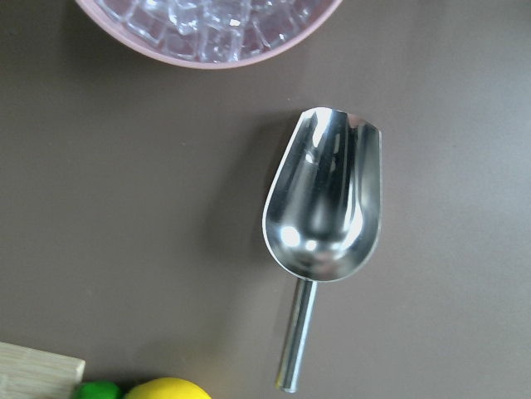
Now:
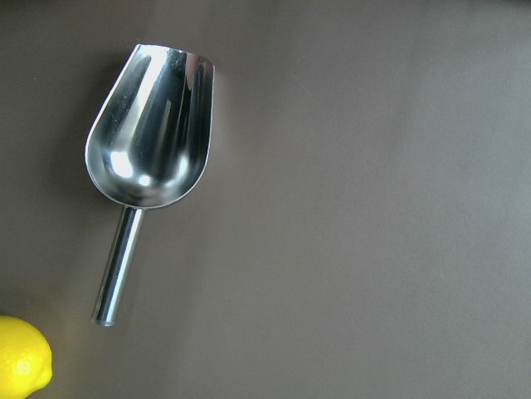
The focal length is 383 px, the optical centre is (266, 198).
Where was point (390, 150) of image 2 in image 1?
out of view
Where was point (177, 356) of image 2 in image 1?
out of view
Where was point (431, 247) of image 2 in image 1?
out of view
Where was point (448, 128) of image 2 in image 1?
out of view
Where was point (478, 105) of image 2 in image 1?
out of view
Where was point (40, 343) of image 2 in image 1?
out of view
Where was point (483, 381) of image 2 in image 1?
out of view
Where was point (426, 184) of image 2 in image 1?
out of view
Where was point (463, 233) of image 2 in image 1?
out of view
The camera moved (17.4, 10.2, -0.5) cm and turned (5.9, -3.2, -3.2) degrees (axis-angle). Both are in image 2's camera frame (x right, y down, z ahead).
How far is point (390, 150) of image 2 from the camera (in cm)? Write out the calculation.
In image 1: out of view, so can't triangulate
Depth by eye ~ 34.8 cm
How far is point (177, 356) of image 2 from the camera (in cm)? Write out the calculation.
In image 1: out of view, so can't triangulate
Depth by eye ~ 35.2 cm
